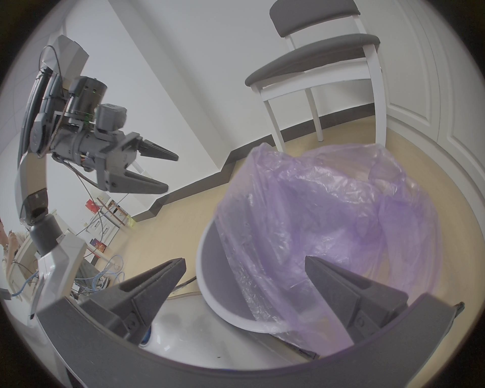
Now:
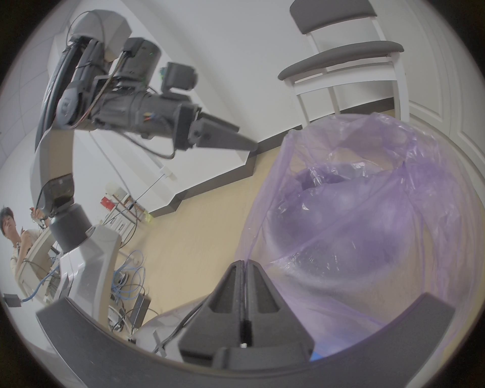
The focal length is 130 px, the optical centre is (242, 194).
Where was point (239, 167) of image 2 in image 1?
[215, 173]
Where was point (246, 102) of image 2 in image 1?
[225, 108]
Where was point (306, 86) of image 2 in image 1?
[273, 91]
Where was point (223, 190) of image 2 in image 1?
[200, 196]
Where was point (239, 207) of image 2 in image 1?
[213, 215]
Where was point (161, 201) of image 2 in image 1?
[142, 206]
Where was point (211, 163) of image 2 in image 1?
[188, 169]
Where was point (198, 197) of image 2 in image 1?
[177, 202]
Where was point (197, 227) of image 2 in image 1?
[173, 234]
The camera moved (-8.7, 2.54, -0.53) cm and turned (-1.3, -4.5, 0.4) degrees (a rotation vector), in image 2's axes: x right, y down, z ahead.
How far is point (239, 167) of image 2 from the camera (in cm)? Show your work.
In image 1: (215, 173)
Lens distortion: small
Without the rotation = (215, 173) rotated by (1.3, 4.5, -0.4) degrees = (225, 170)
Parallax in x = 225 - 239 = -14 px
Pixels from centre = 225 - 242 = -17 px
Depth = (focal length * move right - pixels from centre * move ahead) / parallax = (130 * (-8.7) - (-17) * (-0.53)) / (-14) = (-1131 - 9.01) / (-14) = -1140.01 / (-14) = 81.4 cm
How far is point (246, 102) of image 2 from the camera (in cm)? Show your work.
In image 1: (225, 108)
Lens distortion: too large to triangulate
Estimated depth ≈ 76.9 cm
